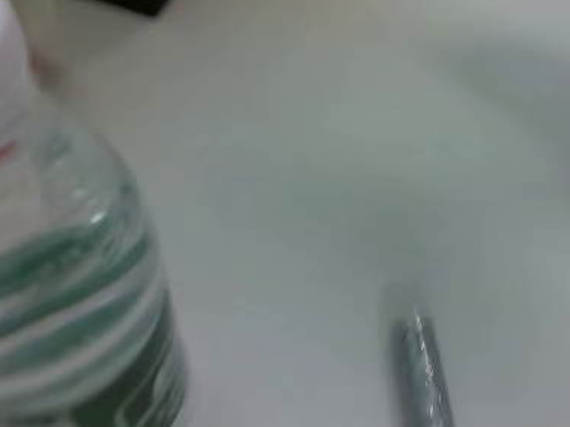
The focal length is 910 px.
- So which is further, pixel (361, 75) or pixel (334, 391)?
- Pixel (361, 75)
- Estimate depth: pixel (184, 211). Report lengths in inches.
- 13.6 inches
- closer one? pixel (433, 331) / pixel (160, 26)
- Pixel (433, 331)
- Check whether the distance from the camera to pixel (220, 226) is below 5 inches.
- No
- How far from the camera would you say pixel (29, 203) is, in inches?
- 7.2 inches
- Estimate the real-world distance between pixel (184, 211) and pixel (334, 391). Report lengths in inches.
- 3.5 inches
